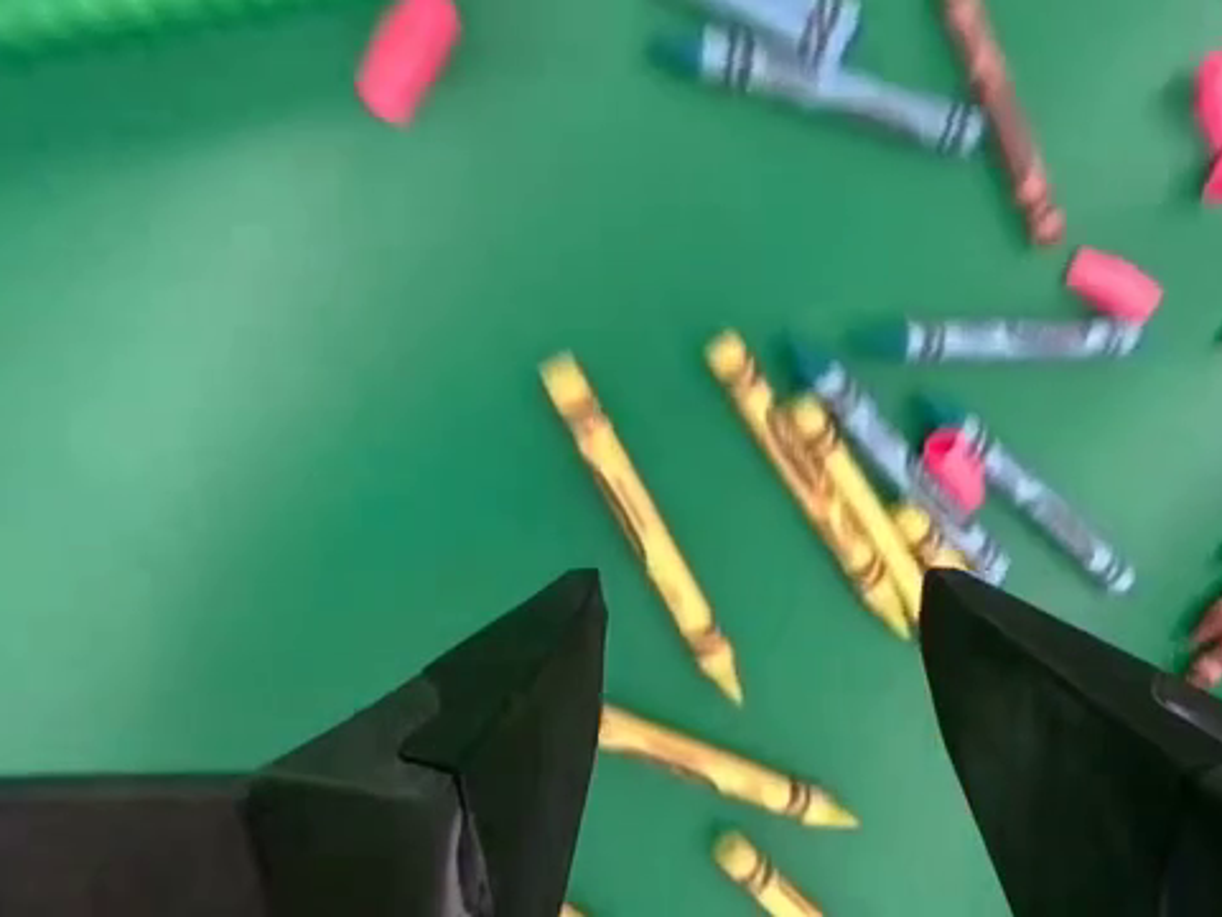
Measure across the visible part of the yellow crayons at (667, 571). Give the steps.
Physical size ≈ 9.6 cm
Opposite edges: (551, 357), (739, 704)
Size in pixels = sqrt((739 - 551)^2 + (704 - 357)^2) = 395 px
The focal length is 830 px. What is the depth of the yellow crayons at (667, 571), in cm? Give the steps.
Depth = focal length * physical size / size in pixels = 830 * 9.6 / 395 = 20.2 cm
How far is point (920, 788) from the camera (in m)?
0.230
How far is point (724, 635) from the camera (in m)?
0.204
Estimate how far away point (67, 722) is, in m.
0.147
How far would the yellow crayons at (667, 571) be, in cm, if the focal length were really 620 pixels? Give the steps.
Depth = focal length * physical size / size in pixels = 620 * 9.6 / 395 = 15.1 cm
